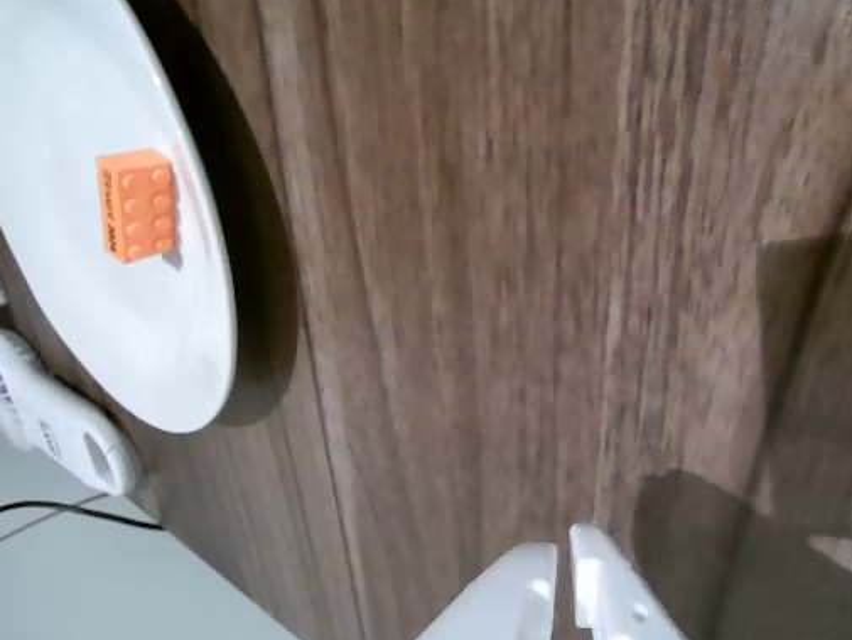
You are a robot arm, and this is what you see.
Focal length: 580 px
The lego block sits 0.192 metres from the camera.
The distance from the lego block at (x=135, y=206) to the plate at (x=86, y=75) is 0.068 metres.
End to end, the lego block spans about 0.035 metres.
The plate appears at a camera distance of 0.216 metres.
